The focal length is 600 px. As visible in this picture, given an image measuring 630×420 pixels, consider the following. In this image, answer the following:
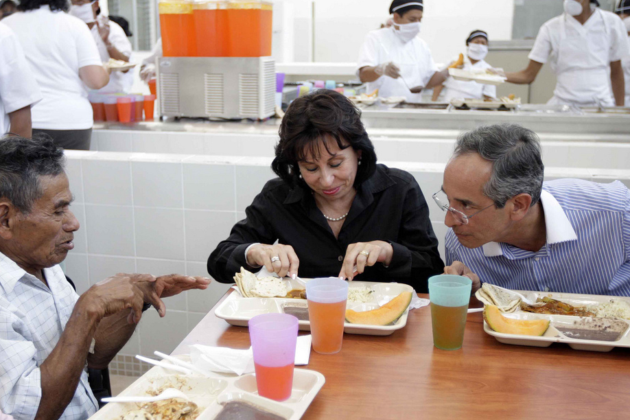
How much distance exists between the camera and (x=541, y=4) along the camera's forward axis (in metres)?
8.06

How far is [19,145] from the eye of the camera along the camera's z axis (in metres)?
1.33

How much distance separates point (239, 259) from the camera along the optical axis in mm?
1770

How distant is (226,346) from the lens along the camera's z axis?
52.5 inches

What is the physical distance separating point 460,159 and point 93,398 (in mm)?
1134

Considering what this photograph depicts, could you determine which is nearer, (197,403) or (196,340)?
(197,403)

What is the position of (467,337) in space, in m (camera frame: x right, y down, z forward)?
(0.35, 0.29, 1.38)

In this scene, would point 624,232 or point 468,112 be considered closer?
point 624,232

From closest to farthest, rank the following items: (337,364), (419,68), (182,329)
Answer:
(337,364)
(182,329)
(419,68)

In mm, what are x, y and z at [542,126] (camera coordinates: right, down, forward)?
(1254, -460, 3349)

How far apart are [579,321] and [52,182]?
4.06ft

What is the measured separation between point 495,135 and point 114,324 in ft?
3.73

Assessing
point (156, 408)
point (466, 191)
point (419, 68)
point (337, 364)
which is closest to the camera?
point (156, 408)

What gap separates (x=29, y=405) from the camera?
118 cm

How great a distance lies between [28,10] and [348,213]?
235 cm

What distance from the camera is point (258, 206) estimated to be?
6.48 feet

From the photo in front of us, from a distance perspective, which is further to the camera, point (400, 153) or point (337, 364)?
point (400, 153)

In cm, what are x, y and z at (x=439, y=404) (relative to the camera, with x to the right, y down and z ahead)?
(22, 35, 109)

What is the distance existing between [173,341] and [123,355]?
294 millimetres

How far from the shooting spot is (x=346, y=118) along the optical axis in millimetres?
1809

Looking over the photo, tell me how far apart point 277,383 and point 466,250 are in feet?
3.13

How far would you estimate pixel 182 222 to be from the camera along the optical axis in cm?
254

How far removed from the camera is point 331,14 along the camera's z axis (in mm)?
9236
